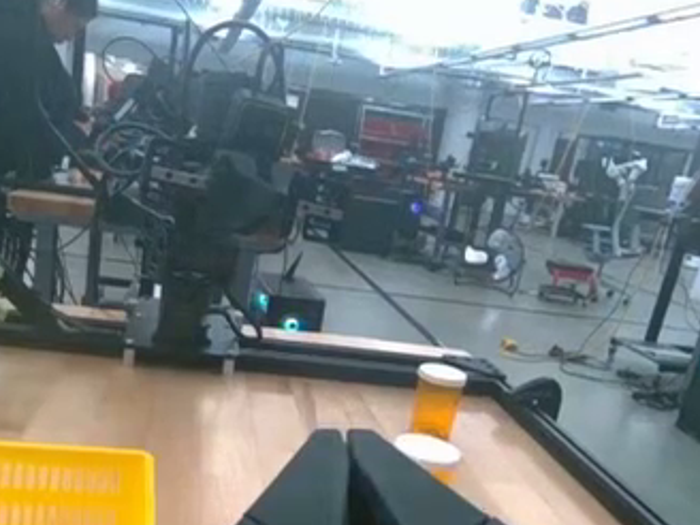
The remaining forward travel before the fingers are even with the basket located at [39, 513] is 25.5 cm.
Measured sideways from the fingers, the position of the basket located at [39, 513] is 15.0 cm to the left.
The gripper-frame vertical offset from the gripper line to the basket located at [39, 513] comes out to 17.2 cm down.
